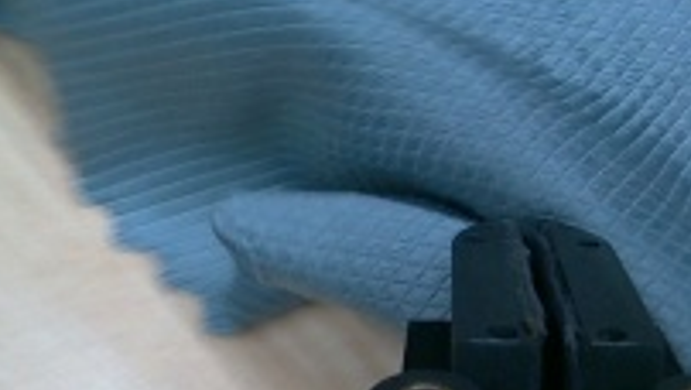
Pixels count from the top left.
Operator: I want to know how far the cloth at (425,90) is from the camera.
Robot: I'd say 5.0 in.
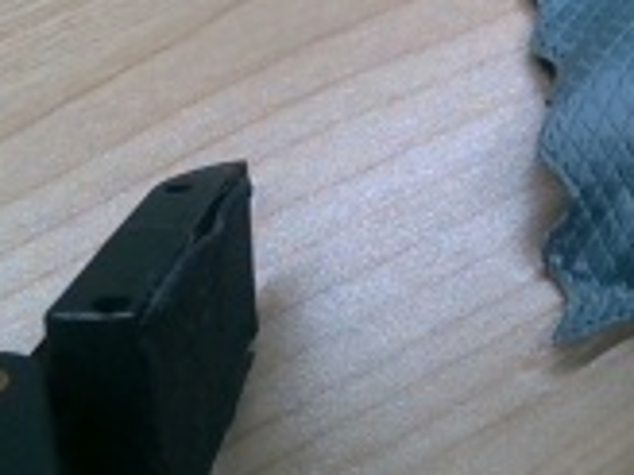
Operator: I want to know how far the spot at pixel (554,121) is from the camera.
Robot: I'd say 4.0 in.
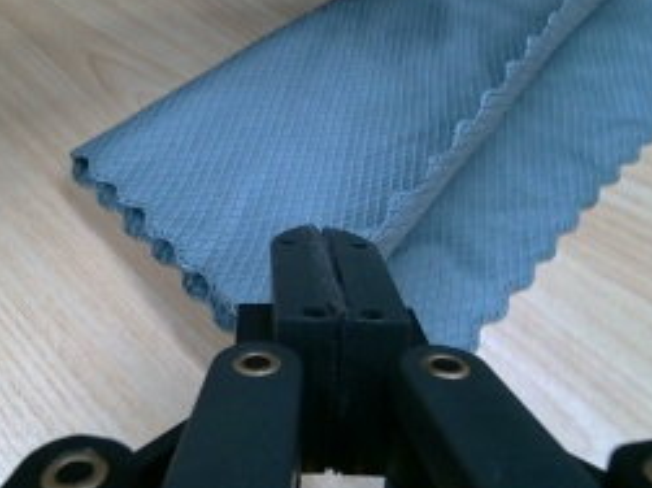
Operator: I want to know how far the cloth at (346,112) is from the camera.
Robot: I'd say 7.7 in.
